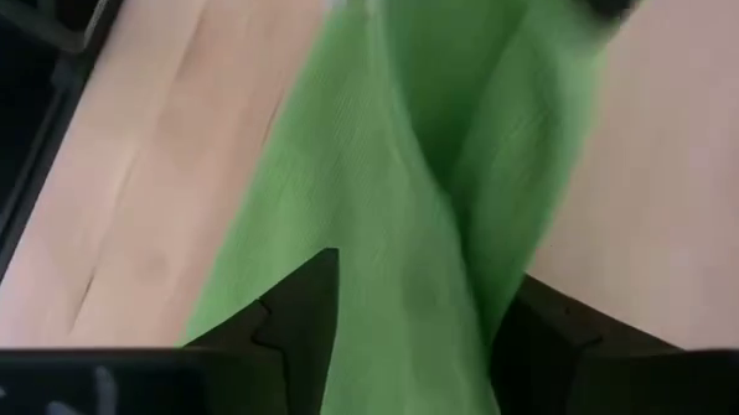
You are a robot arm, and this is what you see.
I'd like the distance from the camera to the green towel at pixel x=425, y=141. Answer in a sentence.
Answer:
The green towel at pixel x=425, y=141 is at a depth of 15.6 cm.
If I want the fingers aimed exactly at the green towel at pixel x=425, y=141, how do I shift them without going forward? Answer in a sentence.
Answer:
To aim the arm at the green towel at pixel x=425, y=141, jog it 1.0 cm right and 2.0 cm up.
